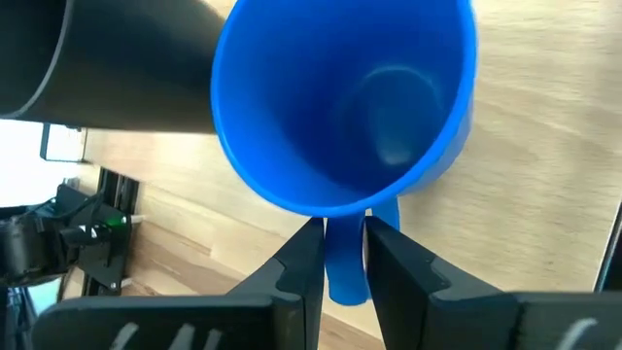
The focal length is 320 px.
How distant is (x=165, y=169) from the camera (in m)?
0.257

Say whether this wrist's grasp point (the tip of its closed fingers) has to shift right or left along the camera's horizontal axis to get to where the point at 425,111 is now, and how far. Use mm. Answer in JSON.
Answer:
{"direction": "right", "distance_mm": 40}

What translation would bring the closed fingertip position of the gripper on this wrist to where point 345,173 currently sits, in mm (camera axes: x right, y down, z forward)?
(3, -19, 31)

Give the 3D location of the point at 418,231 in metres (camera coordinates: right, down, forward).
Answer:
(0.055, 0.030, 0.167)

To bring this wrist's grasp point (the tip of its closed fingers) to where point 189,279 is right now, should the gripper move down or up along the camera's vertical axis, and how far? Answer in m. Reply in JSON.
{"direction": "down", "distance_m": 0.130}

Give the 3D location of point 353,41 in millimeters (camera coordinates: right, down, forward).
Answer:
(16, -56, 131)

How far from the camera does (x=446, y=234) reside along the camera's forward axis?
161 millimetres

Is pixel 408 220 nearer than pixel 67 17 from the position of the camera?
No

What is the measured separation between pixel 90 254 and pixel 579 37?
0.619 m

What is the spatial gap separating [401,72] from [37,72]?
16.1cm

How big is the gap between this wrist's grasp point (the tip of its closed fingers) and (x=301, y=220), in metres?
0.093

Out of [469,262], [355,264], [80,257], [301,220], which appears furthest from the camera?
[80,257]

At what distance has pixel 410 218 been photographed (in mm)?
169

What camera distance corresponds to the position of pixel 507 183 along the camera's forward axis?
14.9 cm

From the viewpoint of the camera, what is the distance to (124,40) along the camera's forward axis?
0.336ft

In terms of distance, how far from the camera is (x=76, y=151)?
0.307 meters

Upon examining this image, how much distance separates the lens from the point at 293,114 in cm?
13.1

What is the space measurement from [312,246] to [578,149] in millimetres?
133

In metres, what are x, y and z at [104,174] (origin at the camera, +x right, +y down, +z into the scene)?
(-0.344, -0.002, 0.508)

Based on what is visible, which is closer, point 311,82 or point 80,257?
point 311,82

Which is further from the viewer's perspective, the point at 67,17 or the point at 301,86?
the point at 301,86

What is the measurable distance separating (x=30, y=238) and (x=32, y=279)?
0.051m

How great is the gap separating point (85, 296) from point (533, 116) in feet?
2.203

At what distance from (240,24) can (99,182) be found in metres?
0.531

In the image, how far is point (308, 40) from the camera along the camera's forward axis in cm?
12.3

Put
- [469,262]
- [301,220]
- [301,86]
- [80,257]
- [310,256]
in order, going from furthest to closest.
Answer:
[80,257]
[301,220]
[469,262]
[301,86]
[310,256]

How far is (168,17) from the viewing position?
11.6cm
